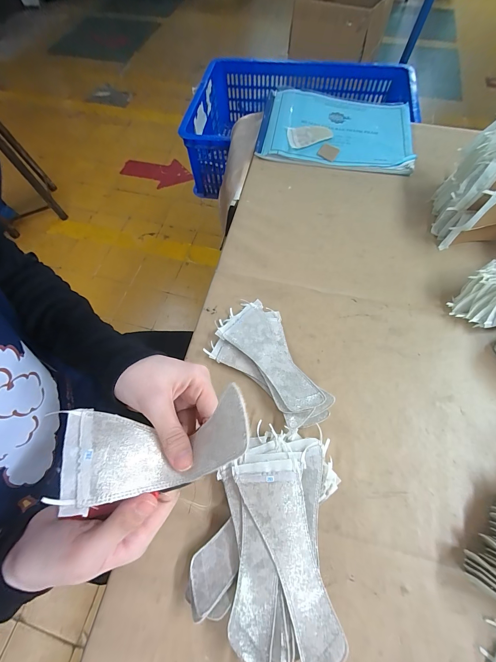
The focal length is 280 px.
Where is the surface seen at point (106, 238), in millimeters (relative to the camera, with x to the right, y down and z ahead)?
(-709, -460, 1387)

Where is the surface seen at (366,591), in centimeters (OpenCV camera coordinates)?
(11.4, 25.1, 26.7)

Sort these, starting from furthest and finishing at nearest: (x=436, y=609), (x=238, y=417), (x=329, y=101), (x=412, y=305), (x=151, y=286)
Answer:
(x=151, y=286) → (x=329, y=101) → (x=412, y=305) → (x=436, y=609) → (x=238, y=417)

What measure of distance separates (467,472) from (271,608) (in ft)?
0.803

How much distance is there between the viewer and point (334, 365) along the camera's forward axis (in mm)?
359

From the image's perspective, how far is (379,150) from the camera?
51.0 cm

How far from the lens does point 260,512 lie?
10.39 inches

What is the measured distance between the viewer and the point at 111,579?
0.888 feet

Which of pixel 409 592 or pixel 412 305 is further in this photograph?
pixel 412 305

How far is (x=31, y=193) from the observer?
1.294 m

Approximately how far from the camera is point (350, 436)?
12.72 inches

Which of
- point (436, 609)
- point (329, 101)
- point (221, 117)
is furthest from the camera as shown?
point (221, 117)

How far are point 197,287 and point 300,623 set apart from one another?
3.794 feet

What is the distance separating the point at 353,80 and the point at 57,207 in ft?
4.509

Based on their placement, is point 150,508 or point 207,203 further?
point 207,203

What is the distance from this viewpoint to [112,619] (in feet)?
0.850

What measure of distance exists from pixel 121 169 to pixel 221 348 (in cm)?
164.2

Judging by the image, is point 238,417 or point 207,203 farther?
point 207,203

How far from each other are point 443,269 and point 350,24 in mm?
1056

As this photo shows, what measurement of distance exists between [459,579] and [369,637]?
10.2 centimetres

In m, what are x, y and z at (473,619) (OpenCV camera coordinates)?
(0.209, 0.268, 0.257)

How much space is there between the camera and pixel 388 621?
10.17 inches

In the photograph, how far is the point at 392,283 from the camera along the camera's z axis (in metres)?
0.410
